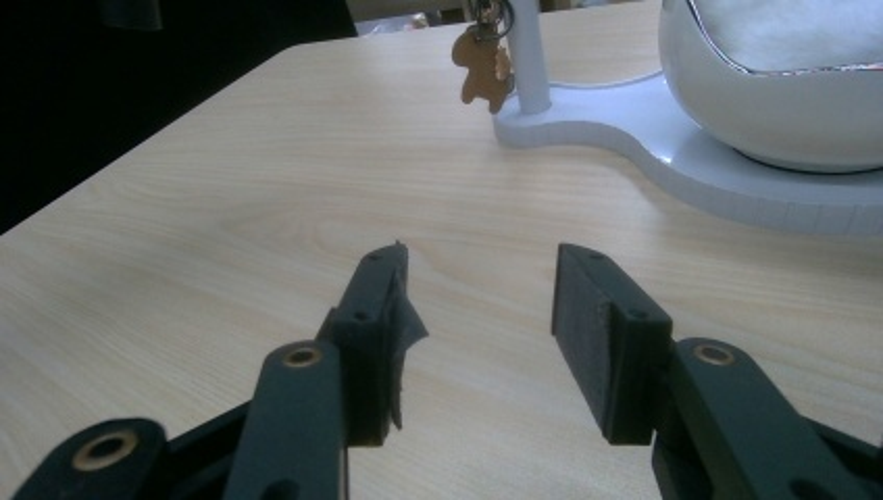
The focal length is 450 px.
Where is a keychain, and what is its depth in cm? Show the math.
Pixel: (480, 55)
Endpoints: (452, 57), (507, 57)
Apparent size = 507 - 452 = 55 px
Actual size ≈ 3.2 cm
Depth = focal length × actual size / apparent size = 450 × 3.2 / 55 = 26.2 cm
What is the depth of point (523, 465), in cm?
14.7
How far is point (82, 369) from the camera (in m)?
0.25
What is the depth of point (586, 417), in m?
0.15
